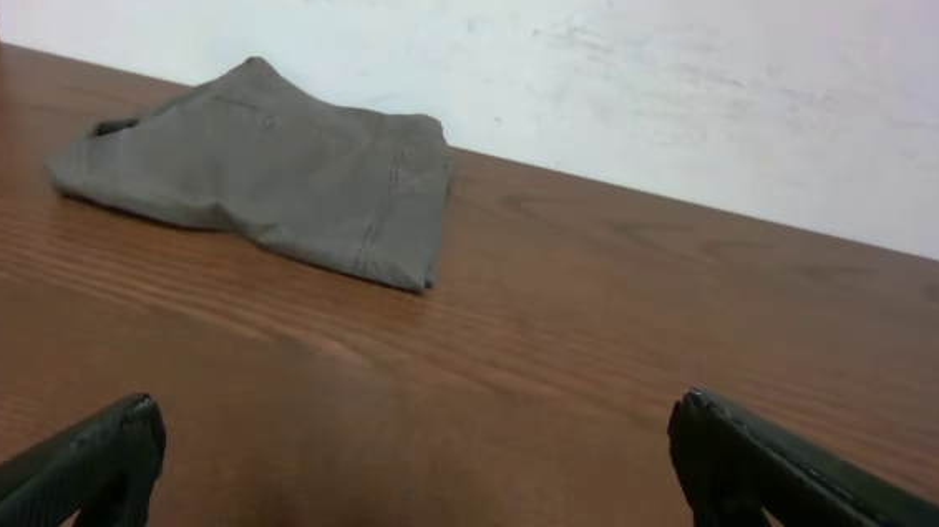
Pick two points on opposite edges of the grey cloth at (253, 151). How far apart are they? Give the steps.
Actual size ≈ 24.5 cm
Edge pixels: (136, 118), (444, 206)
Size in the image = √((444 - 136)² + (206 - 118)²) = 320 px
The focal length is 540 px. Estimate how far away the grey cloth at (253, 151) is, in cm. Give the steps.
Distance from the camera = focal length × actual size / size in the image = 540 × 24.5 / 320 = 41.3 cm
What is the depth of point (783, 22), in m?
0.506
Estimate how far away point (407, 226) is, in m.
0.400
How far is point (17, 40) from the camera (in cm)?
59.8
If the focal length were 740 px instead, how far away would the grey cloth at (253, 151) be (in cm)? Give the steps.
Distance from the camera = focal length × actual size / size in the image = 740 × 24.5 / 320 = 56.7 cm
